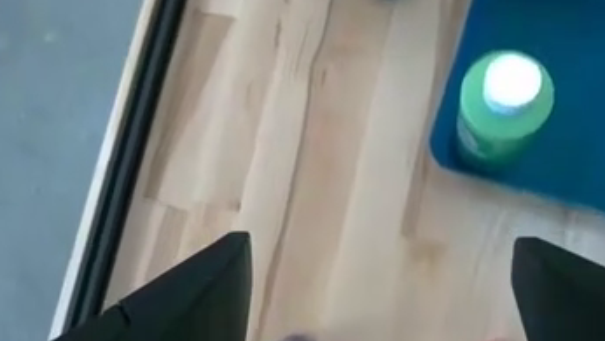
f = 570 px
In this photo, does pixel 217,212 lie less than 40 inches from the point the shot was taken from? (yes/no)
yes
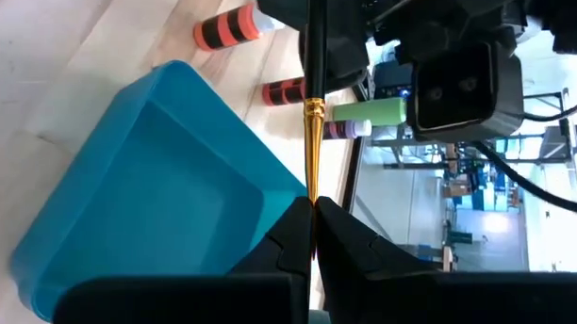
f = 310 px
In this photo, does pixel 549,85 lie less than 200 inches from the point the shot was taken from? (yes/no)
yes
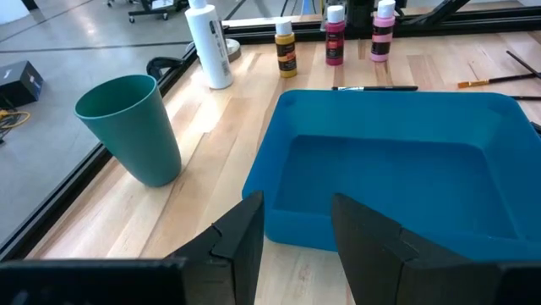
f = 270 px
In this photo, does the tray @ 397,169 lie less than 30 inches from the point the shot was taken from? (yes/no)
yes
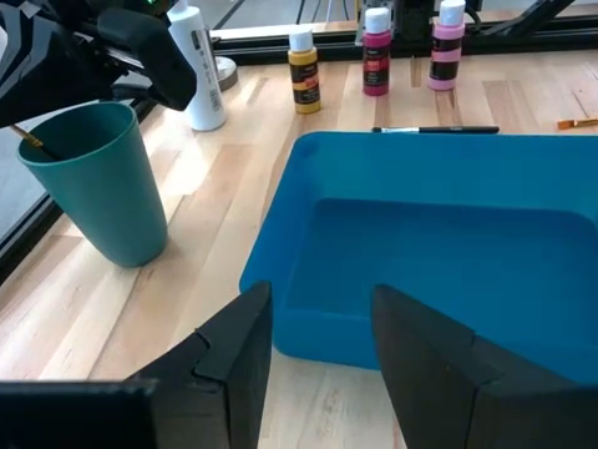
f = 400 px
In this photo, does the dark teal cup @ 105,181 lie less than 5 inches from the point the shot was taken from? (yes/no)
no
